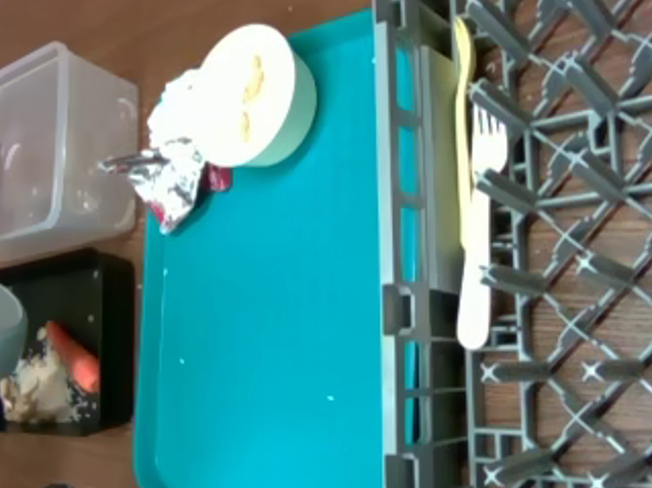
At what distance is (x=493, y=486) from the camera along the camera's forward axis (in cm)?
41.1

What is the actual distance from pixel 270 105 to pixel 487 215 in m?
0.219

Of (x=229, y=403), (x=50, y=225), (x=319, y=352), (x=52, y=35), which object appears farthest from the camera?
(x=52, y=35)

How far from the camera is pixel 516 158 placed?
43.5 cm

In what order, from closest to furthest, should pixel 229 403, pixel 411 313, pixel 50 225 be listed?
pixel 411 313
pixel 229 403
pixel 50 225

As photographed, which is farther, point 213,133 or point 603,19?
point 213,133

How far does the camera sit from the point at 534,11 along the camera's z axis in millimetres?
447

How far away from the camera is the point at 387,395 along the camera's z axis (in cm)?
36.2

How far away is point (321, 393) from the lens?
1.684ft

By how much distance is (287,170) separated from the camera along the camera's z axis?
57.3cm

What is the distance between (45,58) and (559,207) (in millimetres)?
520

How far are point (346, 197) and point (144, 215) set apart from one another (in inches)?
10.13

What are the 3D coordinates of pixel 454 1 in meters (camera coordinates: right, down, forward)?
(0.090, -0.170, 0.472)

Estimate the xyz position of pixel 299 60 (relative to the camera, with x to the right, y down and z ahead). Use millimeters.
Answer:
(-21, -147, 541)

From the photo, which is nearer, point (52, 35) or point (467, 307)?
point (467, 307)

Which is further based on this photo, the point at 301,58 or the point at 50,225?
the point at 50,225

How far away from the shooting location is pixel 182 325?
625 mm

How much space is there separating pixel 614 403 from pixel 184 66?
1.682 ft

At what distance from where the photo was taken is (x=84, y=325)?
2.362 feet

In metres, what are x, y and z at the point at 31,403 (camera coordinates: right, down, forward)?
(-0.338, 0.183, 0.756)

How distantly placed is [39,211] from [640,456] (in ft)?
2.329

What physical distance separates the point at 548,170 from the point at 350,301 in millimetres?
181

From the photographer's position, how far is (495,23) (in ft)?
1.353
